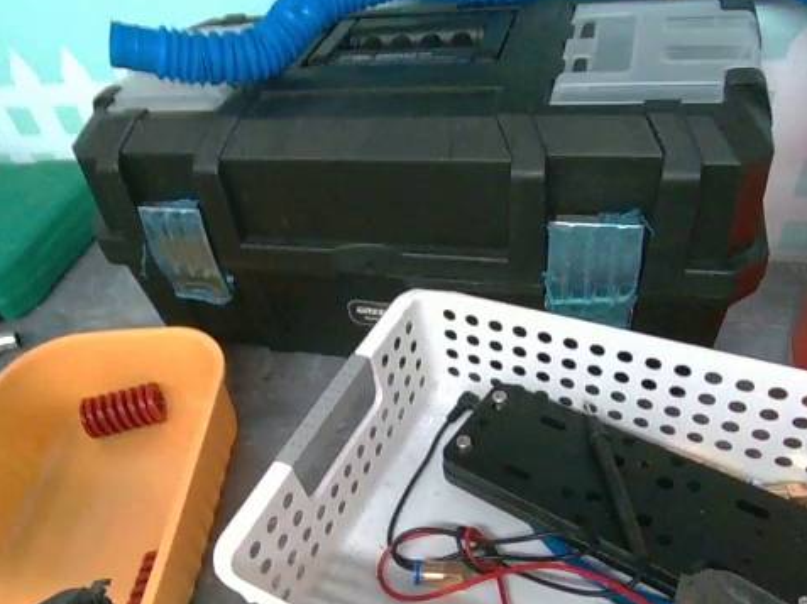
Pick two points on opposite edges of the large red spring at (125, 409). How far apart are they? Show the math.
True size ≈ 5.6 cm
Opposite edges: (81, 420), (165, 400)
Apparent size = sqrt((165 - 81)^2 + (420 - 400)^2) = 86 px
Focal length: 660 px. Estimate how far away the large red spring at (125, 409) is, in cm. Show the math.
Depth = focal length * true size / apparent size = 660 * 5.6 / 86 = 43.0 cm
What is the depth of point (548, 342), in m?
0.37
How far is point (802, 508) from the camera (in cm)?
32.0
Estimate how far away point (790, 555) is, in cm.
30.6
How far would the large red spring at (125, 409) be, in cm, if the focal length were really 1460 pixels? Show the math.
Depth = focal length * true size / apparent size = 1460 * 5.6 / 86 = 95.1 cm
